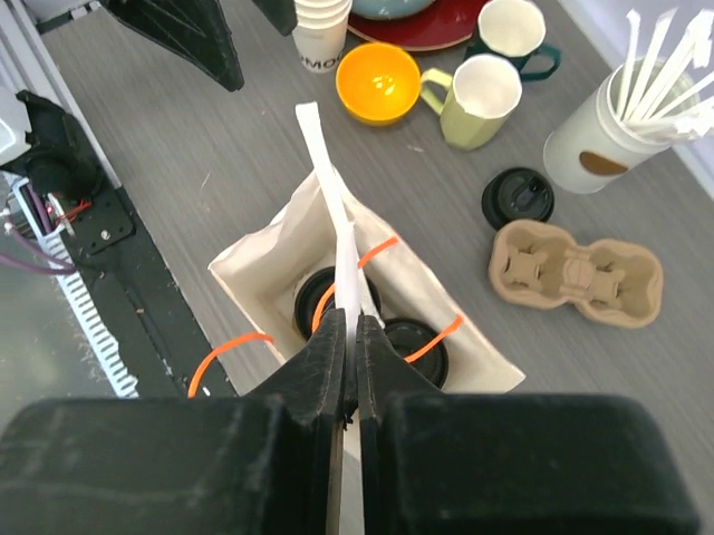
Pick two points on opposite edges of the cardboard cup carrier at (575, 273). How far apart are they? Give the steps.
Real span: about 21.6 cm
Opposite edges: (492, 255), (662, 293)
Span in the image = sqrt((662 - 492)^2 + (293 - 255)^2) = 174 px
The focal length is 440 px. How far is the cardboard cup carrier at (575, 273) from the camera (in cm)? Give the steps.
Depth = focal length * real span / span in the image = 440 * 21.6 / 174 = 54.6 cm
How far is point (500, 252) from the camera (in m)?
0.537
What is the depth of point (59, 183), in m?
0.494
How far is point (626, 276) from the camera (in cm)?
57.1
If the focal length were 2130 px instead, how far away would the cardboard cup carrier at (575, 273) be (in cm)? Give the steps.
Depth = focal length * real span / span in the image = 2130 * 21.6 / 174 = 264.4 cm
